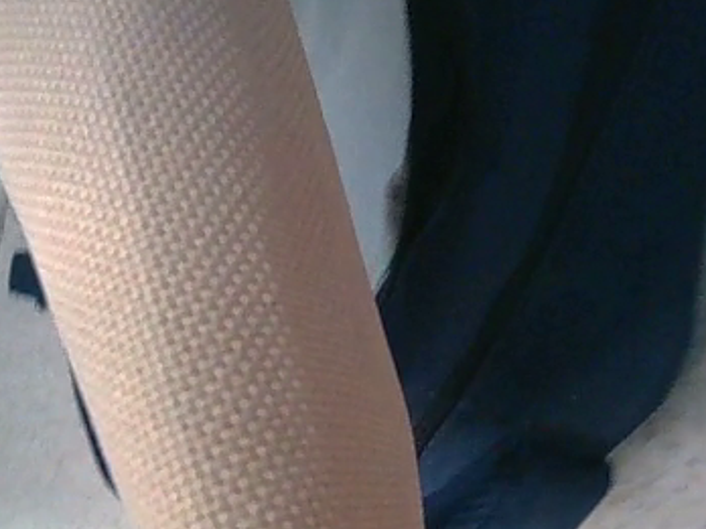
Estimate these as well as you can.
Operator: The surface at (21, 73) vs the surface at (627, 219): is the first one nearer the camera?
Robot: yep
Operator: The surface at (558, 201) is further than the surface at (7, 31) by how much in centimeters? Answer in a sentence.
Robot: Compared with the surface at (7, 31), the surface at (558, 201) is farther from the lens by 12.8cm.
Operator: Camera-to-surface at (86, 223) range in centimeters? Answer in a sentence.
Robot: In this image, the depth of the surface at (86, 223) is roughly 6.1cm.
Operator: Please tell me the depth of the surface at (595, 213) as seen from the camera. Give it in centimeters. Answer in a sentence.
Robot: Relative to the camera, the surface at (595, 213) sits at a depth of 19.3cm.
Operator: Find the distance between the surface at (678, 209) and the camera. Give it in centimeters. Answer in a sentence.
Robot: Seen from the camera, the surface at (678, 209) lies at a depth of 19.3cm.
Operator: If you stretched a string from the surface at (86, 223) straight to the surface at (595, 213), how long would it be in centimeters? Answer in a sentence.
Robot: The distance separating the surface at (86, 223) and the surface at (595, 213) is roughly 15.4cm.
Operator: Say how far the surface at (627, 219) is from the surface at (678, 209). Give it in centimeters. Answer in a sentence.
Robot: The surface at (627, 219) and the surface at (678, 209) are 1.3cm apart.
